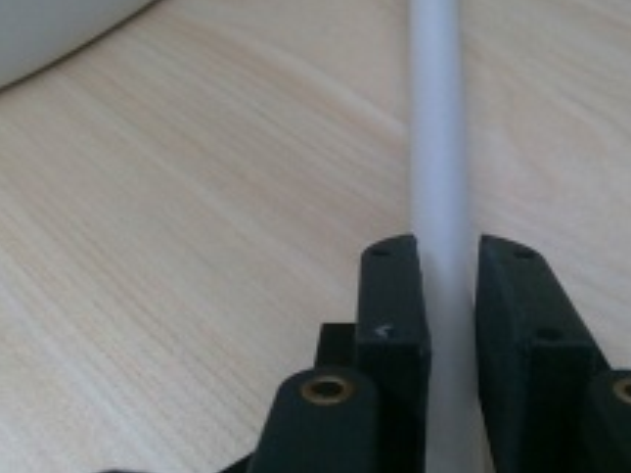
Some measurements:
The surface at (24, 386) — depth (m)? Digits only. 0.132
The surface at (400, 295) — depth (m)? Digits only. 0.083
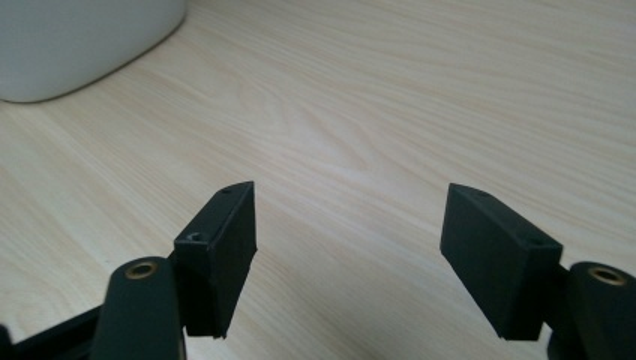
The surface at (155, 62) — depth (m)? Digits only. 0.268
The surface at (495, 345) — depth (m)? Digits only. 0.141
